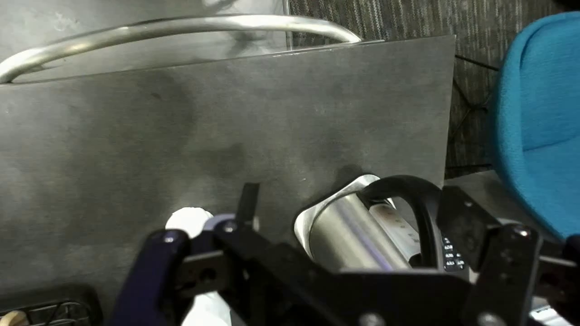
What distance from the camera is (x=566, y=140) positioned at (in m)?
1.376

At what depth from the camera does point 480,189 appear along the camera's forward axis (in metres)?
1.588

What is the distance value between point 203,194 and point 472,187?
1520 mm

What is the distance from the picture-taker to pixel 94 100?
0.405m

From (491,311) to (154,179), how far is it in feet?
1.447

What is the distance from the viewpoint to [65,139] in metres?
0.410

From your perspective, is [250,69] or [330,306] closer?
[330,306]

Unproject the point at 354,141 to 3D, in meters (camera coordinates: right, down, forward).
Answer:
(0.099, -0.032, 0.510)

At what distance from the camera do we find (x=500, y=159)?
109.6cm

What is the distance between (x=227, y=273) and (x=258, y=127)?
0.360 metres

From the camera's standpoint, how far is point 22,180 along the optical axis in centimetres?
41.2

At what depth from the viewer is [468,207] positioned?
137 millimetres

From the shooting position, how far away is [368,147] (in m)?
0.521

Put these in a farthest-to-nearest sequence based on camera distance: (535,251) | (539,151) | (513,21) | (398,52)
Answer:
(513,21) > (539,151) > (398,52) > (535,251)

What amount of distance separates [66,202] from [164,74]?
210mm

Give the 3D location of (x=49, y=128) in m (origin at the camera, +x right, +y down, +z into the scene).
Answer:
(-0.291, -0.042, 0.402)

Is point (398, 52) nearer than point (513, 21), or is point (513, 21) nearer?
point (398, 52)
